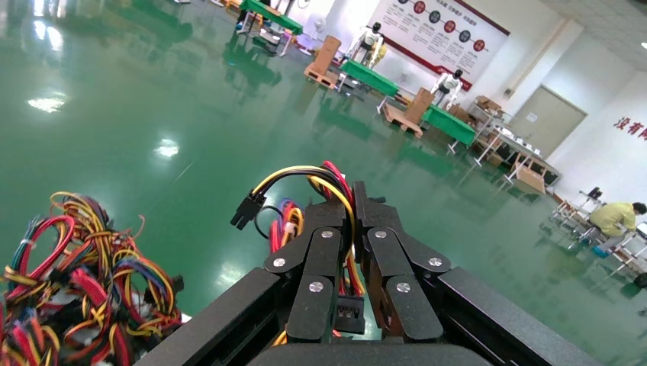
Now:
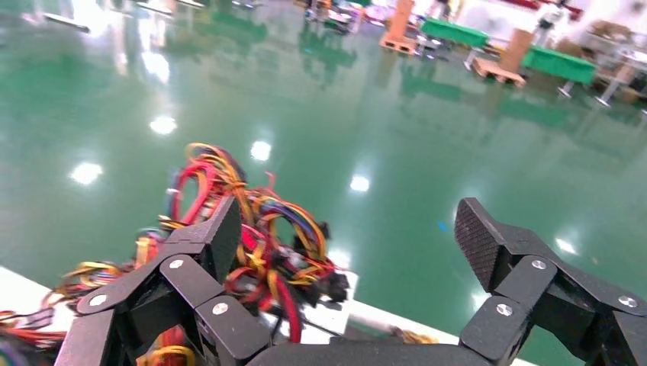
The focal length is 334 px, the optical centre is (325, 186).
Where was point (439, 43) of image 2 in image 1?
[357, 83]
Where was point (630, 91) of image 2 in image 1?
[497, 156]
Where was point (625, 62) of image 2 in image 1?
[496, 134]
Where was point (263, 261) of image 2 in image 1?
[105, 317]
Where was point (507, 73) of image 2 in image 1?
[410, 123]
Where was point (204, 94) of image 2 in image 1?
[106, 83]
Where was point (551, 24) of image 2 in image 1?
[447, 90]
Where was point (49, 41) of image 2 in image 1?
out of view
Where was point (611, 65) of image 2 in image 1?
[487, 134]
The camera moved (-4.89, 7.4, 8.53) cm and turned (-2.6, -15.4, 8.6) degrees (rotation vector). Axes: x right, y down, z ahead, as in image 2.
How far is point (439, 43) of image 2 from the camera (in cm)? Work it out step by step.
Same point in image 1: (357, 83)
Lens distortion: small
Without the rotation = (357, 83) rotated by (2.6, 15.4, -8.6) degrees = (435, 48)
Disparity in y = 48 - 43 = 5 px, too small to triangulate
Depth ≈ 610.6 cm
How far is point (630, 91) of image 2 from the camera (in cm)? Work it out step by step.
Same point in image 1: (497, 156)
Lens distortion: small
Without the rotation = (497, 156) rotated by (2.6, 15.4, -8.6) degrees = (625, 94)
Disparity in x = 625 - 630 = -5 px, too small to triangulate
Depth ≈ 574.3 cm
